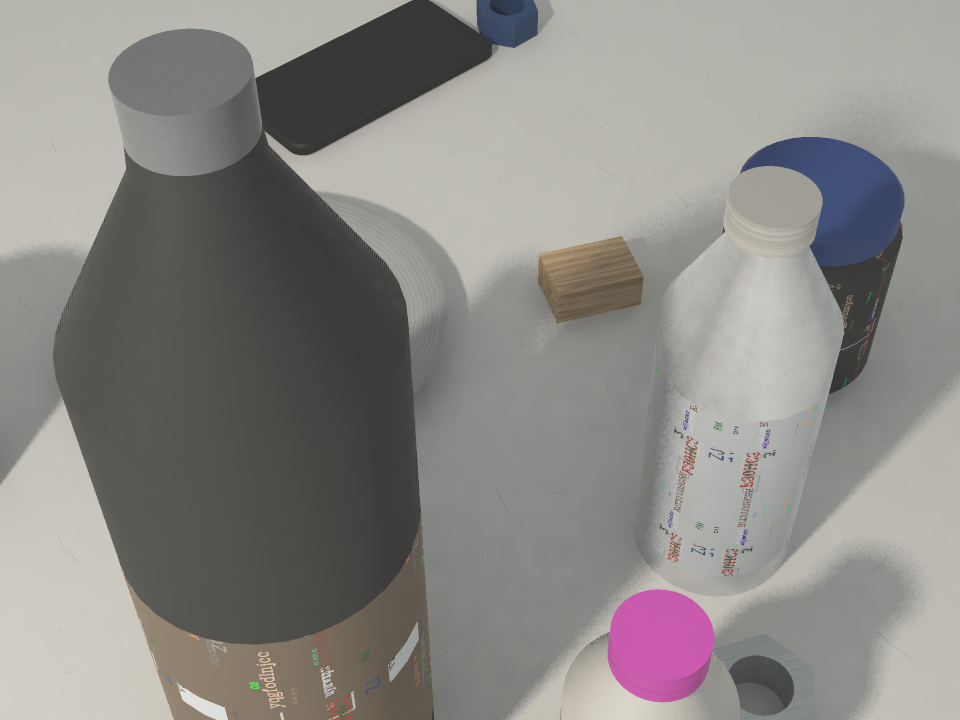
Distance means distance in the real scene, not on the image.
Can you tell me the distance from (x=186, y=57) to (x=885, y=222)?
0.357 meters

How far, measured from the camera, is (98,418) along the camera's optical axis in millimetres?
332

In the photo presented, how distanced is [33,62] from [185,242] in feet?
1.845

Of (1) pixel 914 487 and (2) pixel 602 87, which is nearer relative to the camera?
(1) pixel 914 487

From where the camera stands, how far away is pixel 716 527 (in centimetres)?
54.0

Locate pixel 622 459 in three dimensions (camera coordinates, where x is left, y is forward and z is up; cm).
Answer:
(-6.2, 62.1, -4.3)

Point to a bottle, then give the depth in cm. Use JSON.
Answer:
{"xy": [247, 411], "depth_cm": 32.3}

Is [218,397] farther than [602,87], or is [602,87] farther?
[602,87]

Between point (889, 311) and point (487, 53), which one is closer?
point (889, 311)

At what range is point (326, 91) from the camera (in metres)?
0.783

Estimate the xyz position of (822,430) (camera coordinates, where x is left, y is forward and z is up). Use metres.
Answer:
(-0.152, 0.631, -0.031)

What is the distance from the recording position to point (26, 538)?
0.596 m

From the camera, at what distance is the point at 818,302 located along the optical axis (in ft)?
1.564

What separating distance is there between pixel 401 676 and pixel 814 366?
172 mm

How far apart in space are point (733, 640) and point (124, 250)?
0.332 metres

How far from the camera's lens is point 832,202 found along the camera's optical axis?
1.921ft

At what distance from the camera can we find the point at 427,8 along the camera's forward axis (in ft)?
2.740

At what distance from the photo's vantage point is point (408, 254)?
0.686 meters
